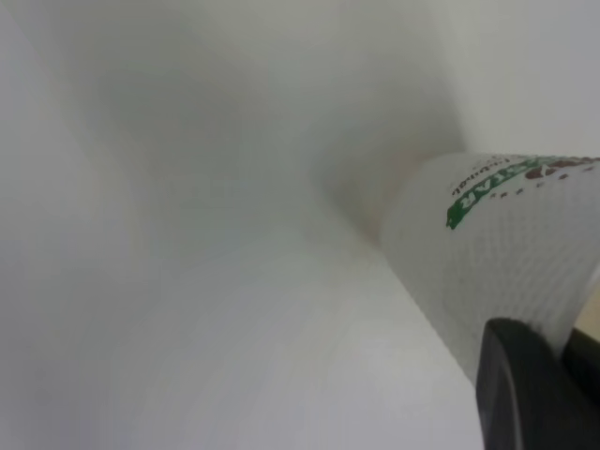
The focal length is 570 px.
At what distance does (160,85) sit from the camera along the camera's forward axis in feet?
0.79

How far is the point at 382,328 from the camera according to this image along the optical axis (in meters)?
0.28

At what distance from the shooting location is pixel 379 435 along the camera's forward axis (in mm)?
290

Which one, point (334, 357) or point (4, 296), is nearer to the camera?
point (4, 296)

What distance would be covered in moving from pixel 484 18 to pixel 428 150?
6.2 cm

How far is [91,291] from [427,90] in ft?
0.57

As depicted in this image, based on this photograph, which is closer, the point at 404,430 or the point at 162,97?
the point at 162,97

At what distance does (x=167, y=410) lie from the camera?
269mm

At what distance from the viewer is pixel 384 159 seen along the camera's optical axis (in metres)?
0.26

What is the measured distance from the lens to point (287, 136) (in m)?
0.25

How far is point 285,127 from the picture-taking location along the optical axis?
252mm

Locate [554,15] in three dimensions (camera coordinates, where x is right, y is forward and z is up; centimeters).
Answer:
(11.2, 26.1, 9.8)

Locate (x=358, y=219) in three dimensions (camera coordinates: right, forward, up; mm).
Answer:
(24, 266, 6)

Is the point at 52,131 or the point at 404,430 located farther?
the point at 404,430

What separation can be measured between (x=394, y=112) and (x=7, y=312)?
7.45 inches

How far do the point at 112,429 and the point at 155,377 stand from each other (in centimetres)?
3.1

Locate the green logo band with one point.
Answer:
[469, 200]

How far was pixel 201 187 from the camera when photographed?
0.823ft
